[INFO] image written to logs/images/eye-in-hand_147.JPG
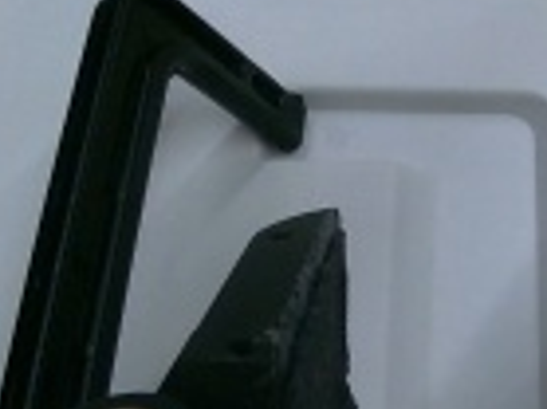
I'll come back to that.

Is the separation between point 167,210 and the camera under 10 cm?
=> no
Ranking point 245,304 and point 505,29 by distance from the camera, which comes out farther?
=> point 505,29
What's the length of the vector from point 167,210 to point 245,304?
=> 9.0 cm
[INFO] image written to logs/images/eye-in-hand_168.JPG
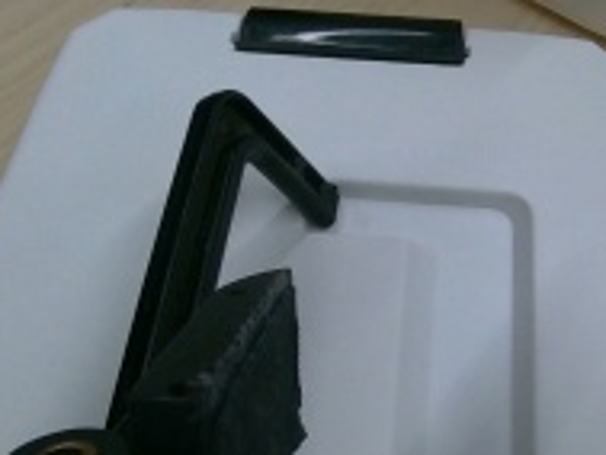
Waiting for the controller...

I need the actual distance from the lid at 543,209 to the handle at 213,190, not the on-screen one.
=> 8.7 cm
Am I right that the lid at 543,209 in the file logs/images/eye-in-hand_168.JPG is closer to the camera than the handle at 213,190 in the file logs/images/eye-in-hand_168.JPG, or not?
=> no
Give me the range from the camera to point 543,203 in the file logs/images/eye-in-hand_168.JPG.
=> 17.8 cm
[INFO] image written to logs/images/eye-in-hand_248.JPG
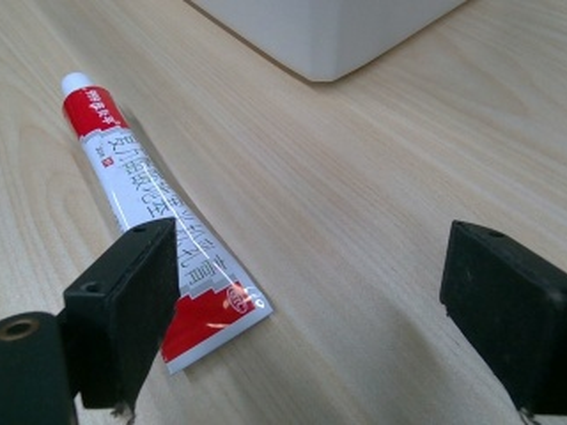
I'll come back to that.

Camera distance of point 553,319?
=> 6.4 cm
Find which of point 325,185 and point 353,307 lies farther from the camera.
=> point 325,185
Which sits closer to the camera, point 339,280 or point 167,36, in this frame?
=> point 339,280
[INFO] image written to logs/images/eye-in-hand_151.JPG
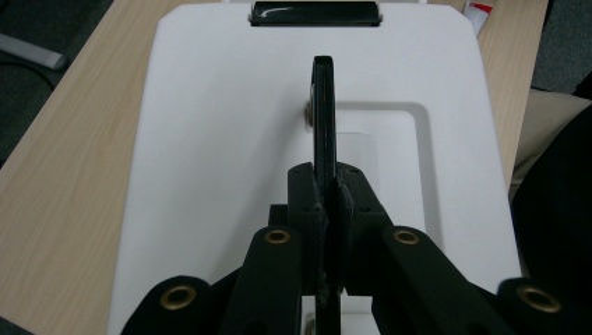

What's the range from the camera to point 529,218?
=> 40.2 cm
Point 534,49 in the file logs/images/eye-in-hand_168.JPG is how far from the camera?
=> 20.5 cm
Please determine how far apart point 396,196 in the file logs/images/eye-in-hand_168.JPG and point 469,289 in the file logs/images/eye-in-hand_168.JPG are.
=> 3.3 cm
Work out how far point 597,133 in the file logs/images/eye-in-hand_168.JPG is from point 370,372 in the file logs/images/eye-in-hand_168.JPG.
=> 9.4 cm
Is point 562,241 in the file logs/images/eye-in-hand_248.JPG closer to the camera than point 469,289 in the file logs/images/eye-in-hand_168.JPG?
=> yes
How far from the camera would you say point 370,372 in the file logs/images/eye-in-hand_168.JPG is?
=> 16.3 cm
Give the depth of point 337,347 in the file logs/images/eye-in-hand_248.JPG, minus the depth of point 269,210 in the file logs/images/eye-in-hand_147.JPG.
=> -5.4 cm
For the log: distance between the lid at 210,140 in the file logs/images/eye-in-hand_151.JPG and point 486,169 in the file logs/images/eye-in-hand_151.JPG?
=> 12.4 cm
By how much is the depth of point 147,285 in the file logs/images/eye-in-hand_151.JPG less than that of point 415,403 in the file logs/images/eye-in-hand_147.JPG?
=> 4.2 cm
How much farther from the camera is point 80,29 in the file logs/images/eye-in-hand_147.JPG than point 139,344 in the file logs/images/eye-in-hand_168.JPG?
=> 9.2 cm
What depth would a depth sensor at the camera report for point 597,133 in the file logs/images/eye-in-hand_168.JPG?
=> 18.7 cm
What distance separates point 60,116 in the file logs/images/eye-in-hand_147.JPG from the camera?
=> 18.5 cm
